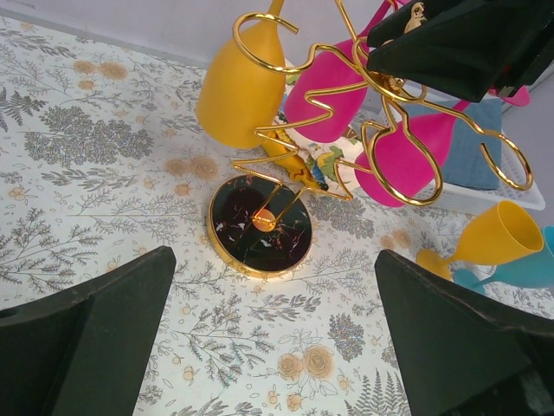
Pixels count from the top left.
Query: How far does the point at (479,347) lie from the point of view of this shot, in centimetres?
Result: 7.3 centimetres
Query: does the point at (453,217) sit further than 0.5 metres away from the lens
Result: Yes
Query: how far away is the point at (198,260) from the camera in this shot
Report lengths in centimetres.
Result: 42.6 centimetres
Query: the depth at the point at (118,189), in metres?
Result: 0.431 metres
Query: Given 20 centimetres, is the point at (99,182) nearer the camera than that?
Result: No
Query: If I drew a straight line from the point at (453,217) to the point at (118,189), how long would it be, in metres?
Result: 0.634 metres
